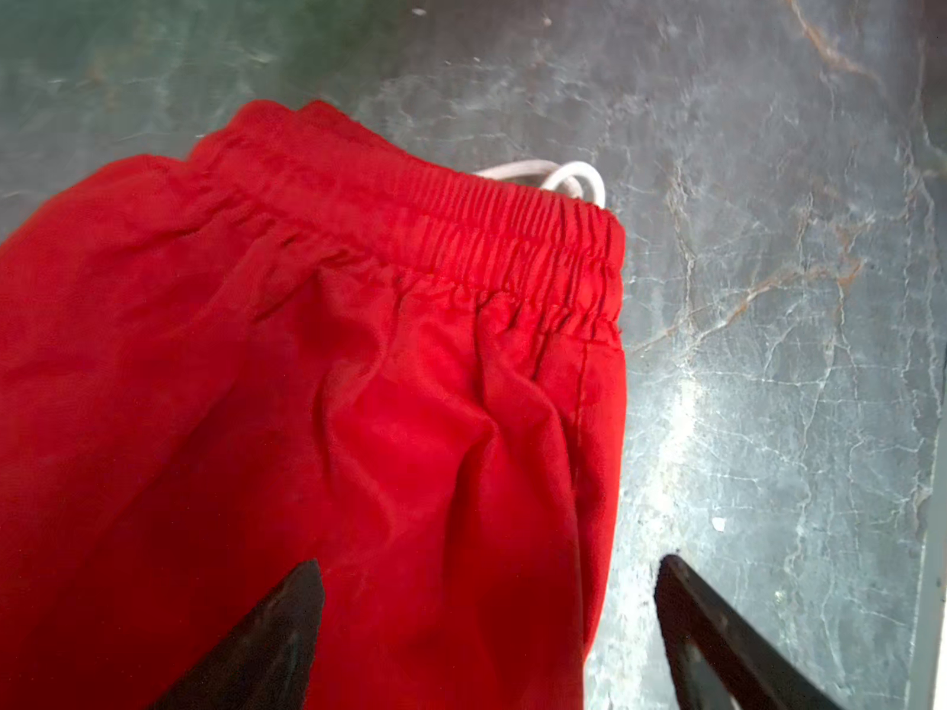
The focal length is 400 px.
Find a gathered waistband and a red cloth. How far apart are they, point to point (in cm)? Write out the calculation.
Gathered waistband: at (502, 238), depth ≈ 13.8 cm
Red cloth: at (281, 353), depth ≈ 14.3 cm
Difference in the image plane ≈ 8.7 cm
Depth difference = 14.3 − 13.8 = 0.5 cm
Distance = √(difference in the image plane² + depth difference²) = √(8.7² + 0.5²) = 8.7 cm
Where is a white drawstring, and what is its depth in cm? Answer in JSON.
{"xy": [525, 168], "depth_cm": 18.3}
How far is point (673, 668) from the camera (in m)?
0.087
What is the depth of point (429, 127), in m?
0.190
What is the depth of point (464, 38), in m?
0.199
